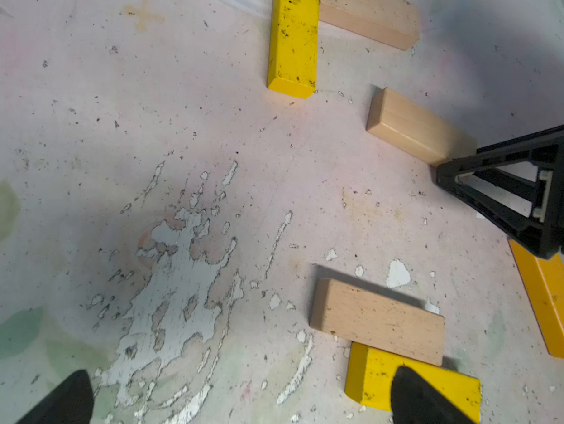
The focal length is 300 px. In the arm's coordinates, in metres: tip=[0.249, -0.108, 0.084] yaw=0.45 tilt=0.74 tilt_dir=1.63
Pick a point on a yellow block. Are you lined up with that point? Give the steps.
Yellow block: at (371, 374)
Where the gripper would land if lowered straight down: (196, 329)
Offset right in the picture ≈ 0.099 m
Offset up in the picture ≈ -0.027 m
Picture right, in the arm's axes = (cos(yaw), sin(yaw)) = (cos(0.45), sin(0.45)) = (0.900, 0.435)
Picture up, in the arm's axes = (-sin(yaw), cos(yaw)) = (-0.435, 0.900)
Move = offset right · picture right + offset up · picture up = 0.099 · (0.900, 0.435) + (-0.027) · (-0.435, 0.900) = (0.101, 0.019) m
Goal = tip + move = (0.249, -0.108) + (0.101, 0.019) = (0.350, -0.089) m
Distance to move = √(0.101² + 0.019²) = 0.103 m
Lined up (within 0.02 m)? 0.103 ≥ 0.02, so no
